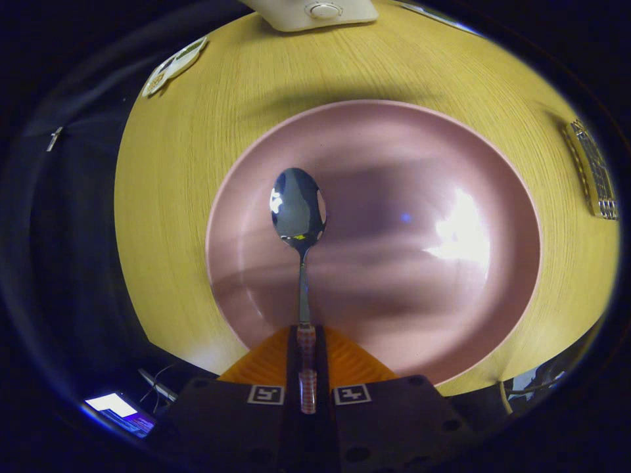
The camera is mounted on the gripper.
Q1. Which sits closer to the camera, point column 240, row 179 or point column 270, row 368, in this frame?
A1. It looks like point column 270, row 368 is nearer.

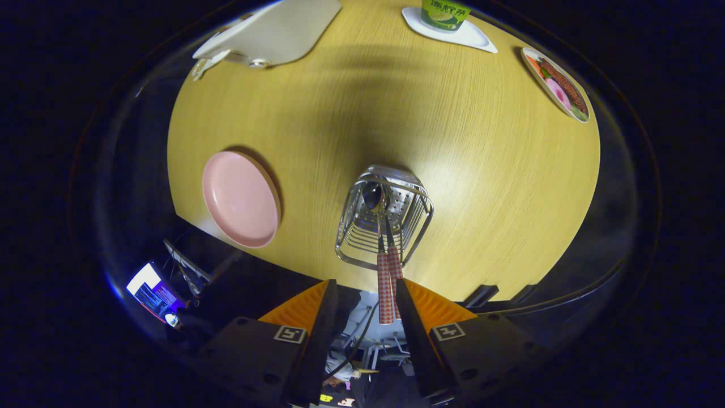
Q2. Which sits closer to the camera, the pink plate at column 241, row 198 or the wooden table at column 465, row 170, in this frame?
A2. It looks like the wooden table is nearer.

